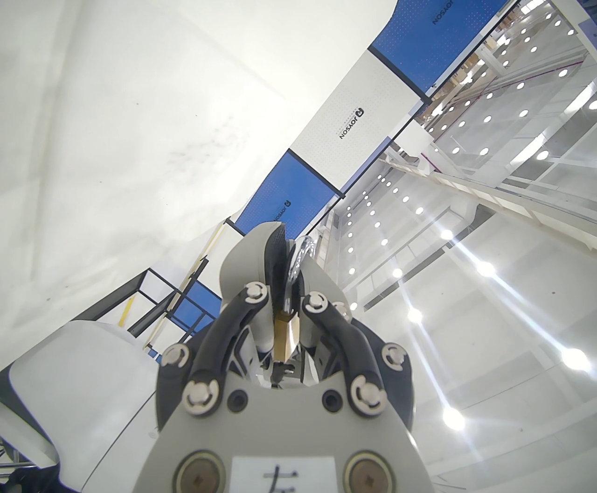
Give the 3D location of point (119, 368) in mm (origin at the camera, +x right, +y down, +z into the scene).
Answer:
(-302, 213, 376)

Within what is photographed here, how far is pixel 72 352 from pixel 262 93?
507 mm

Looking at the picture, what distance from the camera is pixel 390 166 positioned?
12.250 metres

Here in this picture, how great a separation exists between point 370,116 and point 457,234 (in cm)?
827.2

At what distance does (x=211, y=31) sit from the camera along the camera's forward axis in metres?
0.128

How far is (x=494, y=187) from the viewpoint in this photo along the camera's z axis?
26.299 feet

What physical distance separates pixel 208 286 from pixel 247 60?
5.355 metres

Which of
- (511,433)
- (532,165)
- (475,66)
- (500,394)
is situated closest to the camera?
(511,433)

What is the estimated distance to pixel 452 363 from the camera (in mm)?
6319

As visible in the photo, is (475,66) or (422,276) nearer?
(422,276)

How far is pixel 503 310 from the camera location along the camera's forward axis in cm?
601.7

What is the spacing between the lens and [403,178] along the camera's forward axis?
38.556 ft

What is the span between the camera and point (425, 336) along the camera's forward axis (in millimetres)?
7316

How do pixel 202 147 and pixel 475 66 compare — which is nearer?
pixel 202 147

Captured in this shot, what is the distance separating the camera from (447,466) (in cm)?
504.5

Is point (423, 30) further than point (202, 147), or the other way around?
point (423, 30)

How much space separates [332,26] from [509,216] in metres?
10.237

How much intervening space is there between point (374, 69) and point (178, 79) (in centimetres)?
321.5

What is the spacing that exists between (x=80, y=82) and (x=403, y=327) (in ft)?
31.028

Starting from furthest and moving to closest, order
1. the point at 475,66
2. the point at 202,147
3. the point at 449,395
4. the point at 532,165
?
1. the point at 475,66
2. the point at 532,165
3. the point at 449,395
4. the point at 202,147

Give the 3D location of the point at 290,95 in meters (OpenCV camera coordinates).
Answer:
(0.000, -0.218, 0.313)

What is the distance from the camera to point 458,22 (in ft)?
6.672

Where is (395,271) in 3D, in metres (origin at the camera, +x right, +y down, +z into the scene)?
(4.466, 1.035, 9.432)
